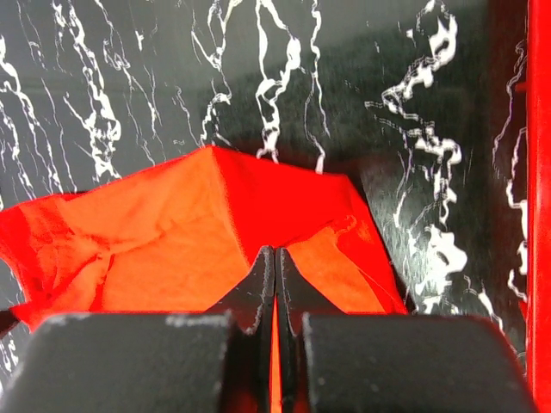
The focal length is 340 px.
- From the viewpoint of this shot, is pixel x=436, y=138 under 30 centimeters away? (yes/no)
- yes
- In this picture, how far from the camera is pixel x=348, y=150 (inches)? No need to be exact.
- 10 inches
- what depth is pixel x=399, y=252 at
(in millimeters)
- 270 millimeters
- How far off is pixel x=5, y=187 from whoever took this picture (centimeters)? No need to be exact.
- 48 centimeters
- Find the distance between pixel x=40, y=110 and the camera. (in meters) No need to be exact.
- 0.40 meters
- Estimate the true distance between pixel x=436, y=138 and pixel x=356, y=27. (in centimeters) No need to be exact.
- 10 centimeters
